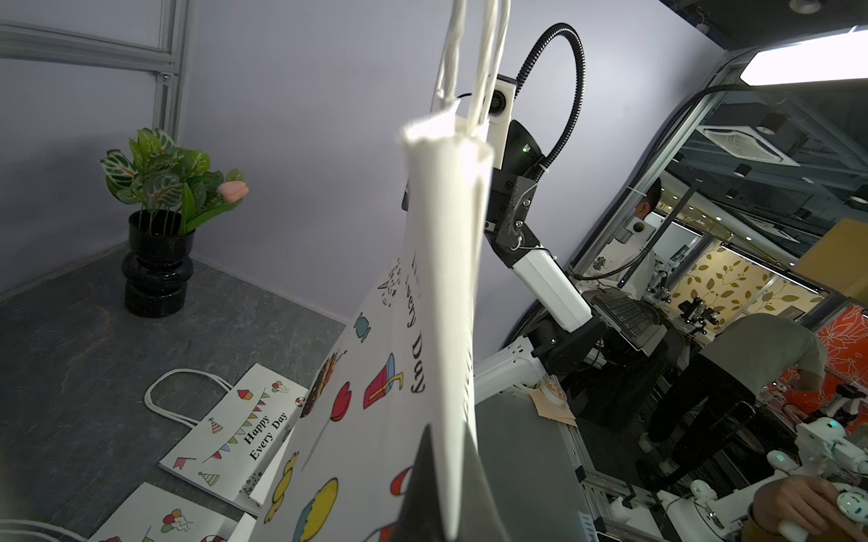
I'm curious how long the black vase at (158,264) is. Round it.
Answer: 0.20 meters or so.
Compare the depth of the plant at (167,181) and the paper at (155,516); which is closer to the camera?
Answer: The paper is closer.
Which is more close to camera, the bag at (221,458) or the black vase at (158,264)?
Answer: The bag is nearer.
